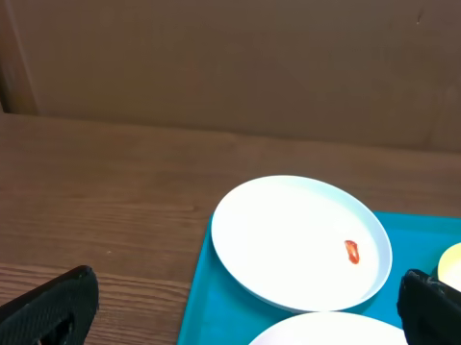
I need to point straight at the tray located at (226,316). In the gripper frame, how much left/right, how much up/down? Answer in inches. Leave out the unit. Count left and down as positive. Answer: (+0.7, +6.1)
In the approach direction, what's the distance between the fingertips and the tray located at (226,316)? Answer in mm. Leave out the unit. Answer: 114
